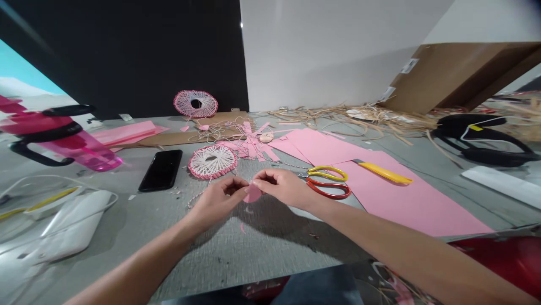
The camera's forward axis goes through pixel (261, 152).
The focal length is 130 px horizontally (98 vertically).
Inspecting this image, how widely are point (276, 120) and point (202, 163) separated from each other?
0.47 metres

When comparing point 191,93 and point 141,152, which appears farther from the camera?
point 191,93

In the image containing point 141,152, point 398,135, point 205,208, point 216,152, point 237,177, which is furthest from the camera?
point 398,135

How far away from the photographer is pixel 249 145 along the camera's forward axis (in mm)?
498

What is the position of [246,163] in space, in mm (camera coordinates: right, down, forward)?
(-48, 48, 422)

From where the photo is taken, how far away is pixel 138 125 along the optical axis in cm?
66.1

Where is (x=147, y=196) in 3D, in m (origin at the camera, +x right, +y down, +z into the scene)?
(-0.283, 0.145, 0.333)

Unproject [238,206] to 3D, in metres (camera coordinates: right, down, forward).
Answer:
(-0.052, 0.165, 0.303)

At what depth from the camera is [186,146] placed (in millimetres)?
503

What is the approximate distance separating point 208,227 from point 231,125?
0.54 m

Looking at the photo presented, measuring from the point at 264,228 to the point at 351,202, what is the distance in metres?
0.21

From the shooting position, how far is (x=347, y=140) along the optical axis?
538mm

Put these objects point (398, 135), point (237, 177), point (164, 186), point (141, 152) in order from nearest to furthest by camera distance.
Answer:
point (237, 177)
point (164, 186)
point (141, 152)
point (398, 135)

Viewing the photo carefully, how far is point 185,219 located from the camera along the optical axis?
0.654ft

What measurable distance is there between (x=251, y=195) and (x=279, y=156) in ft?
0.75

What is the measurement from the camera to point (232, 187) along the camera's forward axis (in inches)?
11.34

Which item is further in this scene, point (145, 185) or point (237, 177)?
point (145, 185)

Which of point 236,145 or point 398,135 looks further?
point 398,135

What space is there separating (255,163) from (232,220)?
0.674 feet

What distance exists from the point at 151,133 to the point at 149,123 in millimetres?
160

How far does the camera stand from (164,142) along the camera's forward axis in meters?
0.51

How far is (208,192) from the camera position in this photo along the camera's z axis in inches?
8.99

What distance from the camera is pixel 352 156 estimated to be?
44.3 centimetres
